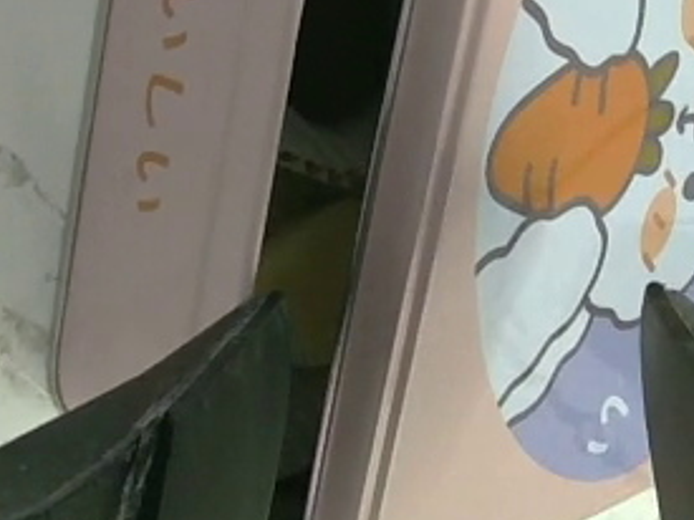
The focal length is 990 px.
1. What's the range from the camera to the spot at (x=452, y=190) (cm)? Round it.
I'd estimate 15 centimetres.
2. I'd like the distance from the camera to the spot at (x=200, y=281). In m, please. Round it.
It's about 0.16 metres away.
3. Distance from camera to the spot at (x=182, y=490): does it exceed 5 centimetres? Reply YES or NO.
YES
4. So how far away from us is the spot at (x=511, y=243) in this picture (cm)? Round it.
17 centimetres, roughly.
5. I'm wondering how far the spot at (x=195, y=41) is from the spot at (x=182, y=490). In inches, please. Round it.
I get 3 inches.
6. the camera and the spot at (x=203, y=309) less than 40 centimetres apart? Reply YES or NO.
YES
